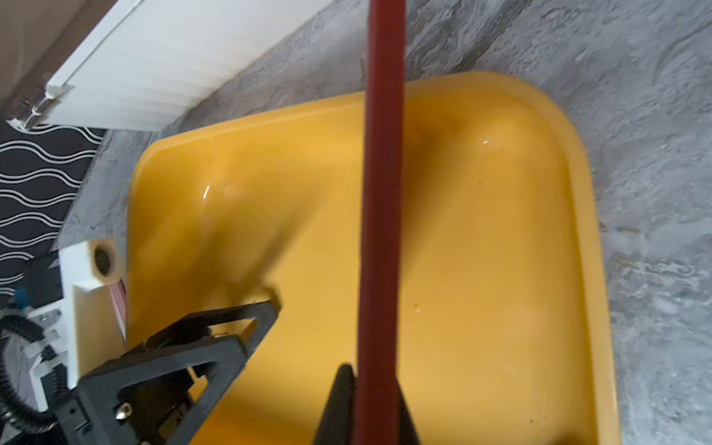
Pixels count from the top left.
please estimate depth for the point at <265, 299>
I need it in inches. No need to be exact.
13
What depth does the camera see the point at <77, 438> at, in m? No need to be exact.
0.22
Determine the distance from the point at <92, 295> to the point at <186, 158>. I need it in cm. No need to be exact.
12
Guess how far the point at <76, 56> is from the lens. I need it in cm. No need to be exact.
27
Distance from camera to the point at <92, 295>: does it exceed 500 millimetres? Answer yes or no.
No
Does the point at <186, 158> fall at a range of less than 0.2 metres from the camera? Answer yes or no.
No
